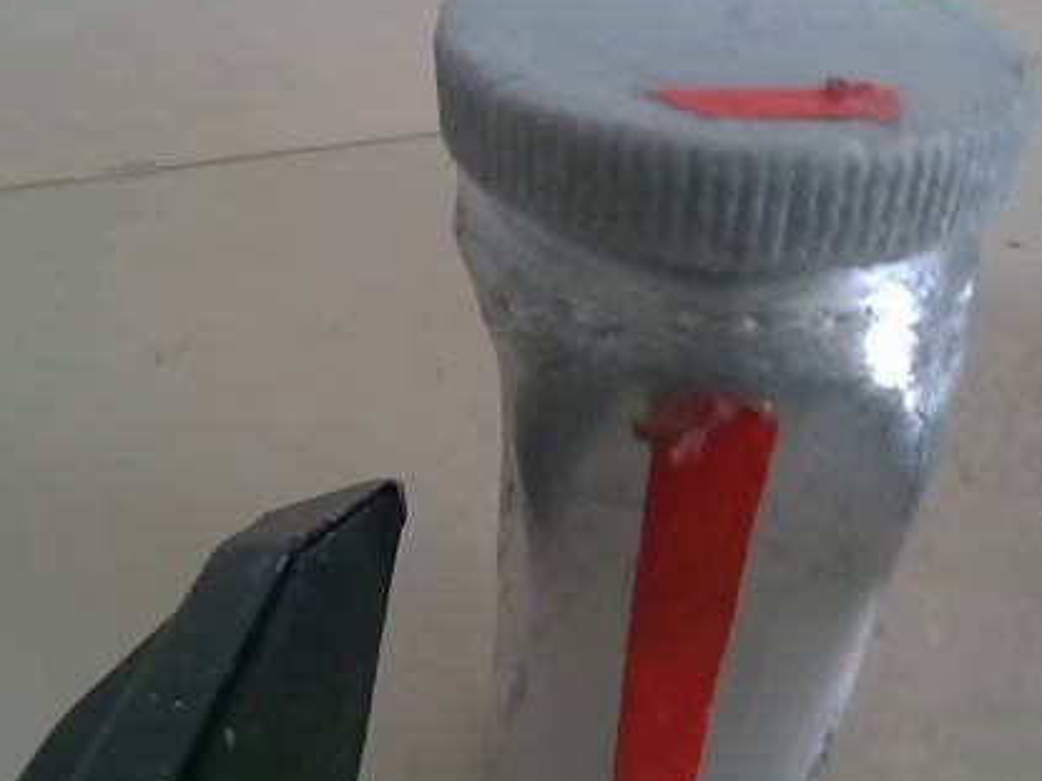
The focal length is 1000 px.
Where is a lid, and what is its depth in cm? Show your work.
Position in the image: (684, 101)
Opposite edges: (440, 104), (1028, 104)
Size in the image = 1028 - 440 = 588 px
Real size ≈ 4.4 cm
Distance from the camera = focal length × real size / size in the image = 1000 × 4.4 / 588 = 7.5 cm
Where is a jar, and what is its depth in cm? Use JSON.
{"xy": [734, 149], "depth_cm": 6.4}
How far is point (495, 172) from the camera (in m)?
0.07
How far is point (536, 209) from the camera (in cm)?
7.1
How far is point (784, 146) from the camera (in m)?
0.07
